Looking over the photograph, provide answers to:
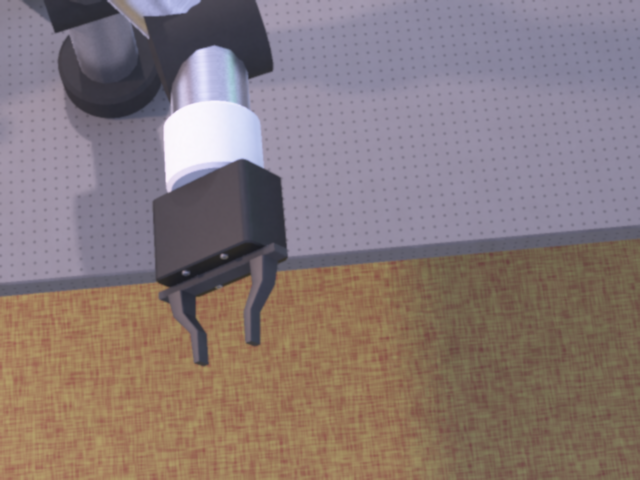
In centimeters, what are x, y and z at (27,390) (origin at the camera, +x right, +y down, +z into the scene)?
(-41.8, 21.5, 212.6)

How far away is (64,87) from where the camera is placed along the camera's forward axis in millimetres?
1368

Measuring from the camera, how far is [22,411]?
2114mm

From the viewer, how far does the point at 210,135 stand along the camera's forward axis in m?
1.000

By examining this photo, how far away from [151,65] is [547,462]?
978 mm

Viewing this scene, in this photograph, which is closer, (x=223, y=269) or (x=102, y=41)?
(x=223, y=269)

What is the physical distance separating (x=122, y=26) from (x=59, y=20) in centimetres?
8.0

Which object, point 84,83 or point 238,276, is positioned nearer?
point 238,276

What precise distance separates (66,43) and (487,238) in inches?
16.67

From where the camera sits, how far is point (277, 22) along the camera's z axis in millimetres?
1411

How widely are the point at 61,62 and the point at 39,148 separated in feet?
0.266

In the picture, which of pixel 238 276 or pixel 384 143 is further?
pixel 384 143

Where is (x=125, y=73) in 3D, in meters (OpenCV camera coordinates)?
(-0.176, -0.150, 1.345)

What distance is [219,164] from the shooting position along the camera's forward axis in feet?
3.255

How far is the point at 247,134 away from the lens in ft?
3.320

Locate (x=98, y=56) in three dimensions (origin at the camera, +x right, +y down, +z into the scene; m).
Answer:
(-0.194, -0.161, 1.304)

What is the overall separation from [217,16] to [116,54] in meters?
0.292

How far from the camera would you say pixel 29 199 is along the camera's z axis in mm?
1343

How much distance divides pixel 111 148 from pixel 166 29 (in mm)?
342

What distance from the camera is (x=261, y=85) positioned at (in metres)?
1.385

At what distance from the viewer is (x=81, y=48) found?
51.12 inches
